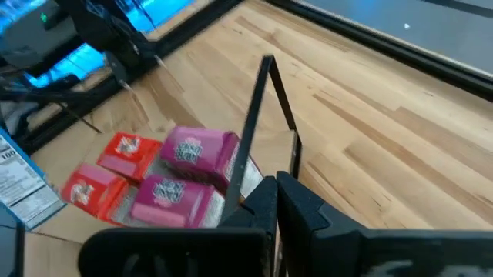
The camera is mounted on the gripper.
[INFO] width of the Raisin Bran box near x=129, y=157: 4.4cm
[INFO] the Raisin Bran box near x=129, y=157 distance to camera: 25.2cm
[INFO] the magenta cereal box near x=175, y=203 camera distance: 20.0cm
